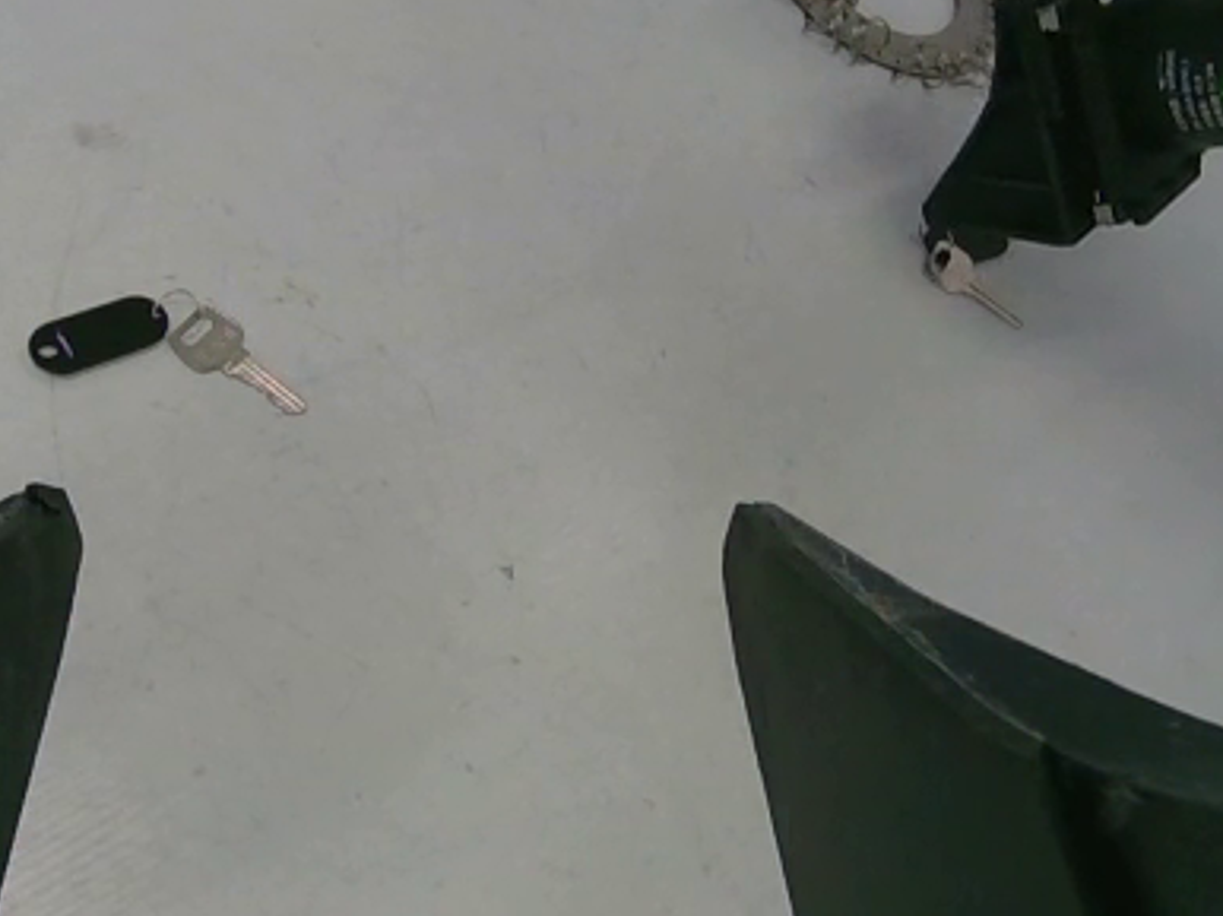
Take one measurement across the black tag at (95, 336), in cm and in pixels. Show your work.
True size ≈ 4.6 cm
Edge pixels: (33, 357), (162, 314)
Apparent size = √((162 − 33)² + (357 − 314)²) = 136 px
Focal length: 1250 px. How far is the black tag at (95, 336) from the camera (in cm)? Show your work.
Distance from the camera = focal length × true size ÷ apparent size = 1250 × 4.6 ÷ 136 = 42.3 cm
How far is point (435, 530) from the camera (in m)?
0.429
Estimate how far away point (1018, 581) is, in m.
0.490
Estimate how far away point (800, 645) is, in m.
0.119
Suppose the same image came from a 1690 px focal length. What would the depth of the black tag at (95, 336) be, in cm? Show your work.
Distance from the camera = focal length × true size ÷ apparent size = 1690 × 4.6 ÷ 136 = 57.2 cm
